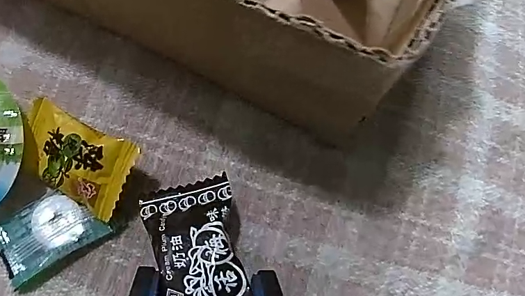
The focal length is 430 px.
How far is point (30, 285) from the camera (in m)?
0.14
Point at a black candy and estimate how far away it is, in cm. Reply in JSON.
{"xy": [198, 269], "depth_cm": 11.5}
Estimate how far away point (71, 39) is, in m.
0.16
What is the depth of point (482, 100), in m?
0.15
